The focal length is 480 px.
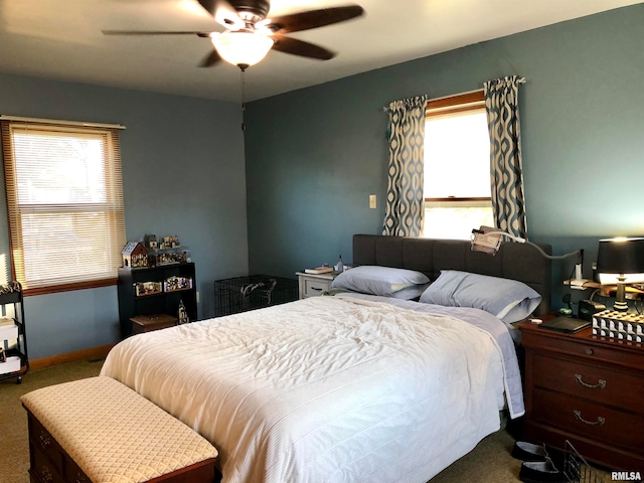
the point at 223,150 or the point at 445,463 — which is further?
the point at 223,150

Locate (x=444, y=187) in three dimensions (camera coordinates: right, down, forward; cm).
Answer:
(98, -43, 381)

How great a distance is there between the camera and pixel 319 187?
15.5ft

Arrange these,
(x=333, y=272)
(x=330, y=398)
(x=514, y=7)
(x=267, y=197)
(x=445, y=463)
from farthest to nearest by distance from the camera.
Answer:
(x=267, y=197) → (x=333, y=272) → (x=514, y=7) → (x=445, y=463) → (x=330, y=398)

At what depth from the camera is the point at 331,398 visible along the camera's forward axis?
1852 mm

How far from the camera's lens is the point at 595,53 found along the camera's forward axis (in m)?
2.92

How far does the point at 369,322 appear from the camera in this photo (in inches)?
112

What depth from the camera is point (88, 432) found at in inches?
74.5

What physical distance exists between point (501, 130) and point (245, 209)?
321 cm

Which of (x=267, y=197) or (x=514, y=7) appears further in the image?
(x=267, y=197)

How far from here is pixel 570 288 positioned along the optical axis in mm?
3098

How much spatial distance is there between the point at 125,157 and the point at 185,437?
11.5ft

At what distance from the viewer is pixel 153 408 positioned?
6.88 ft

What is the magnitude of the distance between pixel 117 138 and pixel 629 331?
173 inches

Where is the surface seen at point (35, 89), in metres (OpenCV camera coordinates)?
(-2.50, -1.33, 4.15)

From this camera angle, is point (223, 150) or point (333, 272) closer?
point (333, 272)

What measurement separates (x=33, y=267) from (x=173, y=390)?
283 centimetres

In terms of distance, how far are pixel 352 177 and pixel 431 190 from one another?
0.83 m

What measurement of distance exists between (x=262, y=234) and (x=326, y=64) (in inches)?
86.1

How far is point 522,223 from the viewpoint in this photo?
325 cm

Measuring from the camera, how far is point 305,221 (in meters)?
4.92

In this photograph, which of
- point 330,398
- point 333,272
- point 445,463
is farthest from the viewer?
point 333,272

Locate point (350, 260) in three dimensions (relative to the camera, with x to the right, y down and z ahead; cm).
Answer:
(27, 18, 452)
